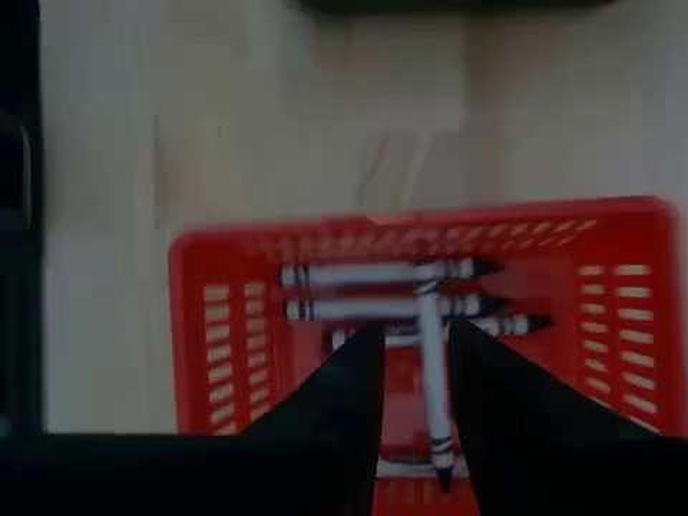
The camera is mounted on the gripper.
(1) Would the gripper still be short of the red basket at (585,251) after advancing 31 millimeters in the direction it points? (Y/N)
Solution: Y
(2) How far must I translate sideways so my jaws align with the red basket? Reply in plain English.
Solution: About 69 millimeters to the right, I think.
